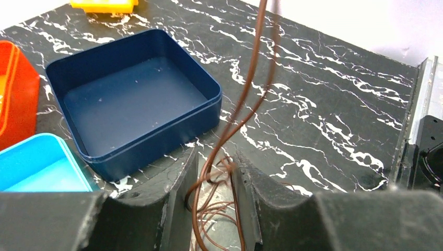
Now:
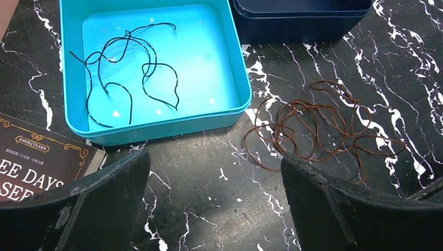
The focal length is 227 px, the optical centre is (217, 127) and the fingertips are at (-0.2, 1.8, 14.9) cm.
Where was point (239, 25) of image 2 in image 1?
[98, 170]
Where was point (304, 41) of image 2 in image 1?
[185, 141]
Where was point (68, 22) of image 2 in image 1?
out of view
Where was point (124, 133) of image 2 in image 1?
out of view
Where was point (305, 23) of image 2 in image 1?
[178, 128]
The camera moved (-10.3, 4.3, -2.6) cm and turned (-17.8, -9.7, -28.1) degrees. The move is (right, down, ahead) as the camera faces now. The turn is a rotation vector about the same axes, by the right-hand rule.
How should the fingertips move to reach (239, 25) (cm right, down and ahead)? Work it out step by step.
Match in image 1: (98, 170)
Lens distortion: small
Without the rotation = (98, 170) rotated by (17.8, 9.7, 28.1) degrees = (151, 51)
Disparity in x = 151 - 239 = -88 px
Pixels from centre = 151 - 217 = -66 px
Depth = (focal length * move right - pixels from centre * move ahead) / disparity = (227 * (-10.3) - (-66) * (-2.6)) / (-88) = (-2338.1 - 171.6) / (-88) = -2509.7 / (-88) = 28.5 cm
Right of the camera = (x - centre x) * depth / focal length = (239 - 217) * 28.5 / 227 = 2.8 cm
Down from the camera = (y - centre y) * depth / focal length = (25 - 127) * 28.5 / 227 = -12.8 cm
From the fingertips = (right, down, depth) - fingertips = (2.8, -12.8, 28.5) - (-0.2, 1.8, 14.9) = (3.0, -14.6, 13.6) cm
Between the fingers? no
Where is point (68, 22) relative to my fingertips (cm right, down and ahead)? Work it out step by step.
Match in image 1: out of view, so can't triangulate
Depth by eye ≈ 24.4 cm
Right of the camera ≈ -16.3 cm
Down from the camera ≈ -11.5 cm
From the fingertips = (right, down, depth) - fingertips = (-16.3, -11.5, 24.4) - (-0.2, 1.8, 14.9) = (-16.1, -13.3, 9.5) cm
Between the fingers? no
